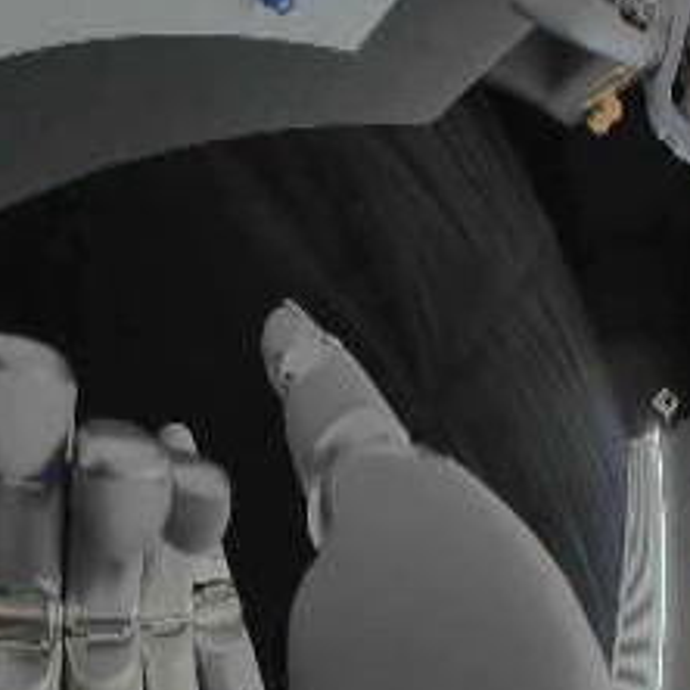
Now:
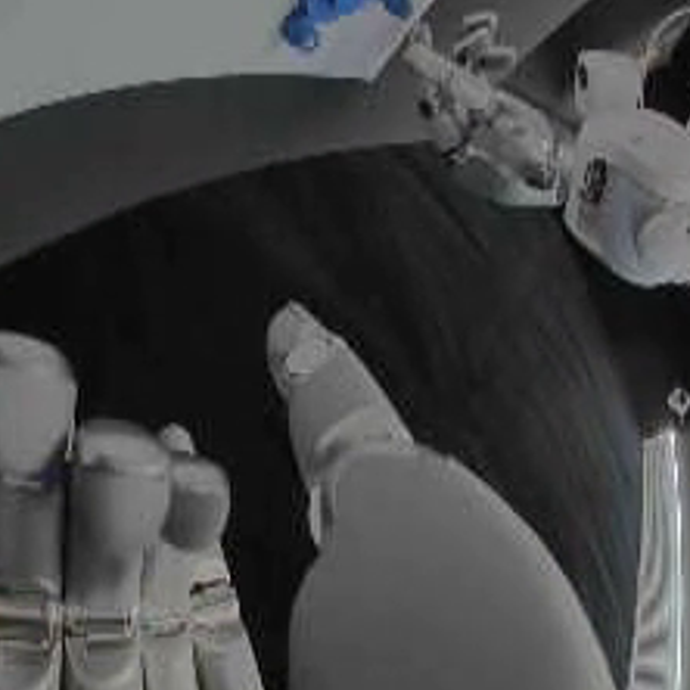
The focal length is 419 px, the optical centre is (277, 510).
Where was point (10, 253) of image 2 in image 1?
out of view
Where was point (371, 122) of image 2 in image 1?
[355, 99]
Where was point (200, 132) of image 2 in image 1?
[175, 94]
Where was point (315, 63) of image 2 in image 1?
[292, 29]
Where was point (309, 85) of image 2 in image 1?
[287, 52]
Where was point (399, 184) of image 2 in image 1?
[388, 172]
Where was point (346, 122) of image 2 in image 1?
[329, 96]
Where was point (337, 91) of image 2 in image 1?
[316, 60]
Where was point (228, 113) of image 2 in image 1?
[204, 76]
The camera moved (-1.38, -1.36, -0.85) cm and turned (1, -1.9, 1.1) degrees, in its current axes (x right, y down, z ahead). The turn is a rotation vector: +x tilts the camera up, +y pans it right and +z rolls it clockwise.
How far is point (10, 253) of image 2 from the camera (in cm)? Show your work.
Same point in image 1: out of view, so can't triangulate
Depth ≈ 21.7 cm
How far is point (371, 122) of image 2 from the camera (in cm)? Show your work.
Same point in image 1: (355, 99)
Lens distortion: too large to triangulate
Depth ≈ 41.5 cm
